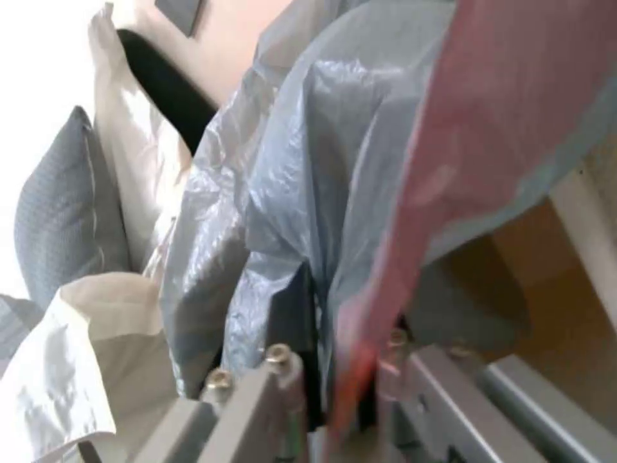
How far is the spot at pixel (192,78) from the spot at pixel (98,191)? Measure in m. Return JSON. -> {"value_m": 0.307}
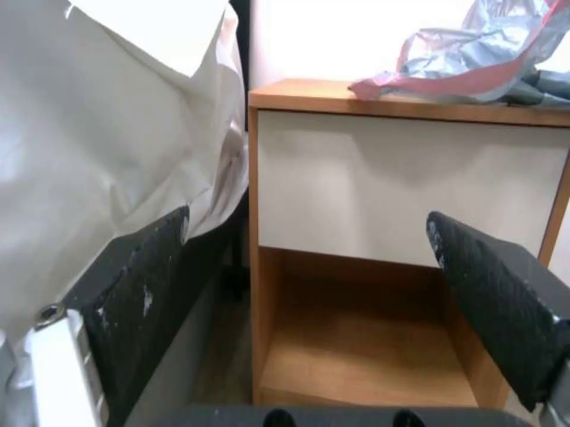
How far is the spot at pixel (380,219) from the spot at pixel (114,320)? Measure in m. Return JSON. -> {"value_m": 0.338}
